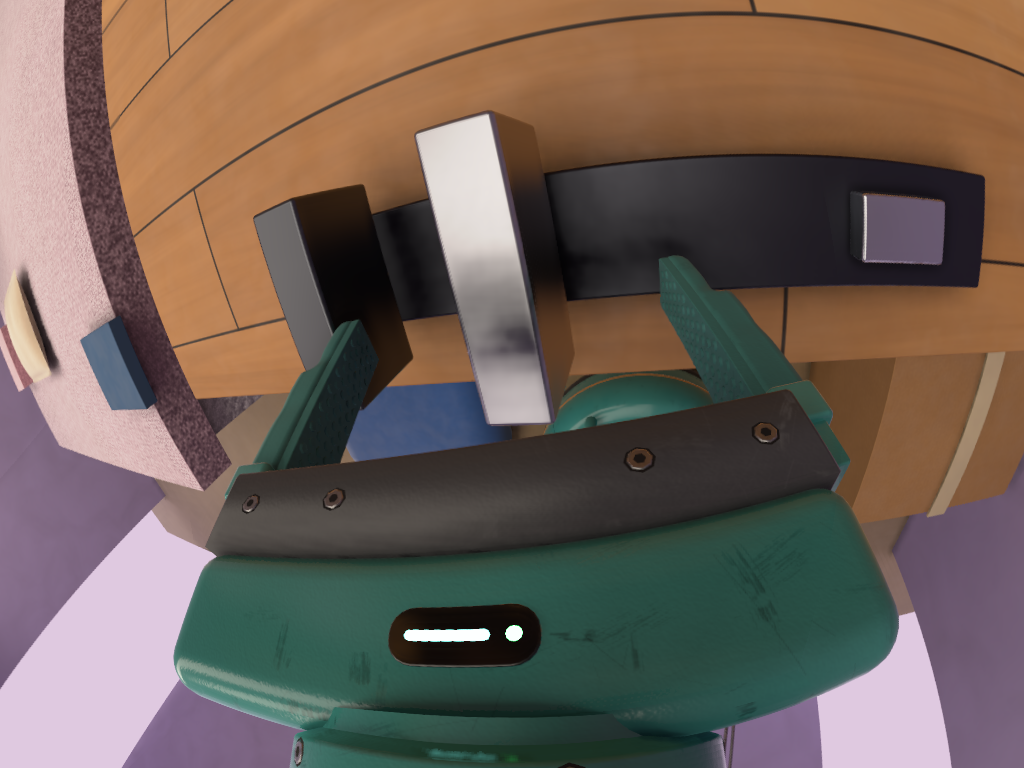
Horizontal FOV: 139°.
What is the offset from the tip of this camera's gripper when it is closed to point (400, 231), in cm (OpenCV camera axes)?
(-5.3, -4.8, 4.2)

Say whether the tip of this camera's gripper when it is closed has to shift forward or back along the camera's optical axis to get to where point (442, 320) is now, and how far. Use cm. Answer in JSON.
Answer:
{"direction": "forward", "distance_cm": 8.6}

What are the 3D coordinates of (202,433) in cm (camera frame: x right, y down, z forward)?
(-58.5, 9.4, 64.7)

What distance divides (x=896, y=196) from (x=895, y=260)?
0.028 metres

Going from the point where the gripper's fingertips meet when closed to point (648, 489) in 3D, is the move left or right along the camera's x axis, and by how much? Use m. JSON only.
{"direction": "right", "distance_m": 0.020}

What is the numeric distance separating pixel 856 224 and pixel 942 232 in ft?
0.158

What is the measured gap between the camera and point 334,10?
155mm

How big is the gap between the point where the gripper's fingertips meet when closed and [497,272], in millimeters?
32

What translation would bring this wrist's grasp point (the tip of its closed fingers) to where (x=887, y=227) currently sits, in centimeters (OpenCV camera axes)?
(15.8, -3.8, -3.2)

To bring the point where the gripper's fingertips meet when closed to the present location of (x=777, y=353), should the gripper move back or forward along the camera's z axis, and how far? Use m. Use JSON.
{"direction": "back", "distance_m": 0.064}

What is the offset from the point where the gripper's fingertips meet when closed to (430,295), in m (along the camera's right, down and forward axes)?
(-0.040, -0.017, 0.056)

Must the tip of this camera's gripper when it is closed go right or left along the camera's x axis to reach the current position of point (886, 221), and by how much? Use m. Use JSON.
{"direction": "right", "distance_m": 0.157}

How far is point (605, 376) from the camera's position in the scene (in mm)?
992

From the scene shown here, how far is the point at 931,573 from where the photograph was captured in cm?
80.8

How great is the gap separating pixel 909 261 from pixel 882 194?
0.033 m

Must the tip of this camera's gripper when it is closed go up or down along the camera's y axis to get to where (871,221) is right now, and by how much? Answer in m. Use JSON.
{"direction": "up", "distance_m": 0.040}

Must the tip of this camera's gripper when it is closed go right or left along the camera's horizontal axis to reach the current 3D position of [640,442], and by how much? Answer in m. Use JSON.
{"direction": "right", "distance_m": 0.021}

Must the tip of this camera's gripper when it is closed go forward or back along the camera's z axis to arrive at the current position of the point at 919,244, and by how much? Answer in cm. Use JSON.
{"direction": "back", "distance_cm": 3.5}

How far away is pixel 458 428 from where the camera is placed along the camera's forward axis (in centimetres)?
105.7

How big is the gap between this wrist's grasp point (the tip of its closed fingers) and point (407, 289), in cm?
8.0
